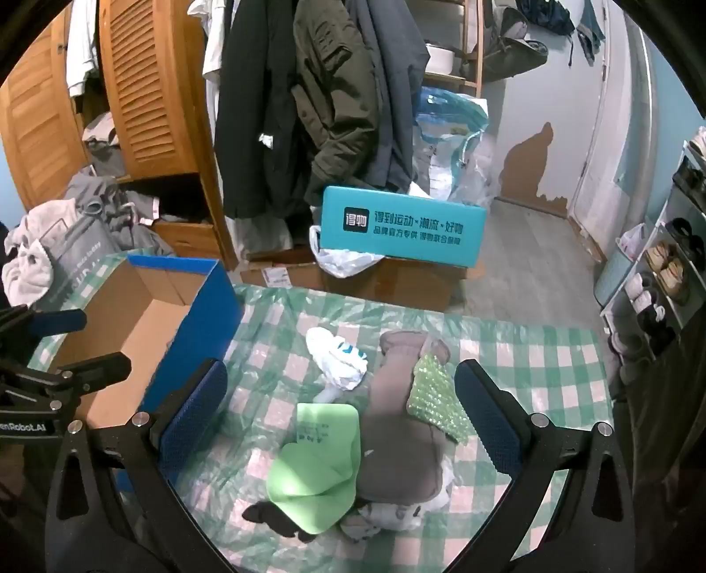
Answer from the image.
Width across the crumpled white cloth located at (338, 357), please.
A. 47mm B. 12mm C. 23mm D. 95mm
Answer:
A
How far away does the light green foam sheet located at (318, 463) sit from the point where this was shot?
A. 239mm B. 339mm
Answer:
A
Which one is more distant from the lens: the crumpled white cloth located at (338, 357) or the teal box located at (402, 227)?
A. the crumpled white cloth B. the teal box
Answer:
B
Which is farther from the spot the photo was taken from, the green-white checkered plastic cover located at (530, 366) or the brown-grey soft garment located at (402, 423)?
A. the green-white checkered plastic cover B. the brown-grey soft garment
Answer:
A
